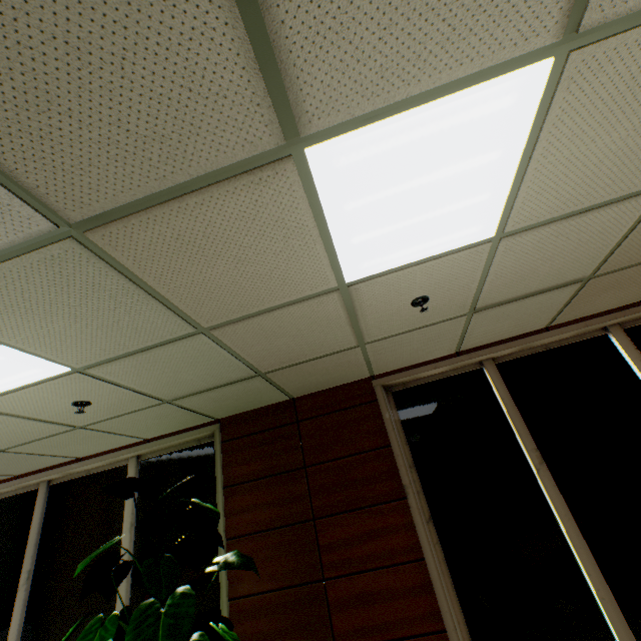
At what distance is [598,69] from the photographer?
3.98 ft

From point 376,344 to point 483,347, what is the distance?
149cm

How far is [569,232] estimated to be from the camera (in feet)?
6.88

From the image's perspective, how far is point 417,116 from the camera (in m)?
1.23

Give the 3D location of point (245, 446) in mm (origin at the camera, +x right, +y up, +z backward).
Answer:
(-888, -1496, -3814)

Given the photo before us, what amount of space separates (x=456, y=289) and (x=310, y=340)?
3.94ft

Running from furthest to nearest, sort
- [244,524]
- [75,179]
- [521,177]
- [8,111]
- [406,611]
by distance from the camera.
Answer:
1. [244,524]
2. [406,611]
3. [521,177]
4. [75,179]
5. [8,111]

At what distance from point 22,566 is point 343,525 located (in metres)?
4.13

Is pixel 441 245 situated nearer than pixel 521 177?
No

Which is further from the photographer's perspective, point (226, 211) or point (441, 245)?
point (441, 245)

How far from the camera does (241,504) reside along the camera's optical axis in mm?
3535

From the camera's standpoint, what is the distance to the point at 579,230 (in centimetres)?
210

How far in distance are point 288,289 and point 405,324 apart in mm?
1220

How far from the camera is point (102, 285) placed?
165 cm

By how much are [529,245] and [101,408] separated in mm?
3772

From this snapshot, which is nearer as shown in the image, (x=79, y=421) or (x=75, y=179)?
(x=75, y=179)

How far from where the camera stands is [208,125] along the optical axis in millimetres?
1104

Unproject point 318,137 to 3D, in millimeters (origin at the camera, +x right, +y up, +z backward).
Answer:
(-6, 703, -1232)

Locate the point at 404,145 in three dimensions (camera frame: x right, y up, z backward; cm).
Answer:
(34, 72, -132)

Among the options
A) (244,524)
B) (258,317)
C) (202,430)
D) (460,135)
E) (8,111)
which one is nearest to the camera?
(8,111)

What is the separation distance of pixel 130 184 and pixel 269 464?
10.7 feet

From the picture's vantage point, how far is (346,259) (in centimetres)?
187

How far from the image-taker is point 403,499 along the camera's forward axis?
3.20m
